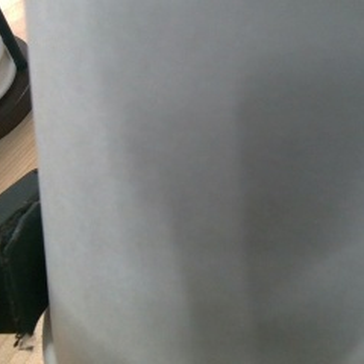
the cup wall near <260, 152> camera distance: 4.7 cm
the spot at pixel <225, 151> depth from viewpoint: 4.8 cm
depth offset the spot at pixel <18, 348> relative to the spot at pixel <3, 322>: 5.3 cm
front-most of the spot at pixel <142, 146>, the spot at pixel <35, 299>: The spot at pixel <142, 146>
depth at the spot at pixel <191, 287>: 5.7 cm
